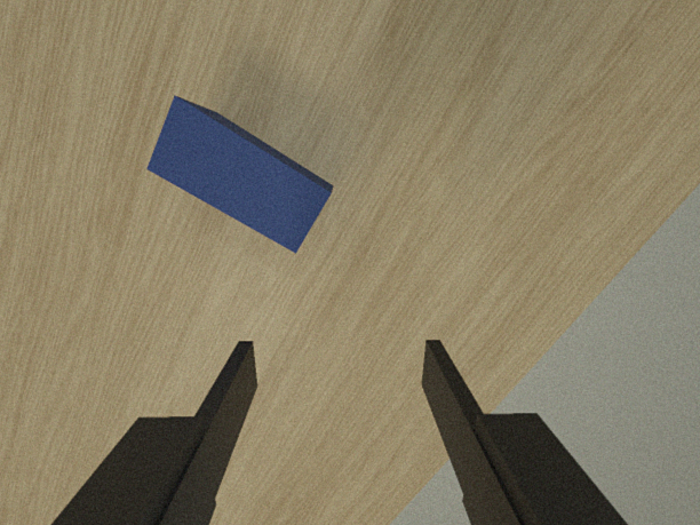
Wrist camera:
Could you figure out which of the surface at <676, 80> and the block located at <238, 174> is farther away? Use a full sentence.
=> As for the surface at <676, 80> and the block located at <238, 174>, the farther away is the surface at <676, 80>.
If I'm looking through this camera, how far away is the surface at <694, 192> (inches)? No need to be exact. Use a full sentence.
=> The depth of the surface at <694, 192> is 37 in.
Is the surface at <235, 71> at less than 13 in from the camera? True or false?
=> true
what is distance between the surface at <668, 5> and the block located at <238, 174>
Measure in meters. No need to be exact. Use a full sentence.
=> Measured point to point, the surface at <668, 5> and the block located at <238, 174> are 0.25 m apart.
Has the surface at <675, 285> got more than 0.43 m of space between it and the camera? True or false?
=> true
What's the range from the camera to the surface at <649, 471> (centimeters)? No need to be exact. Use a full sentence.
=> From the viewpoint of this photo, the surface at <649, 471> is 137 cm away.
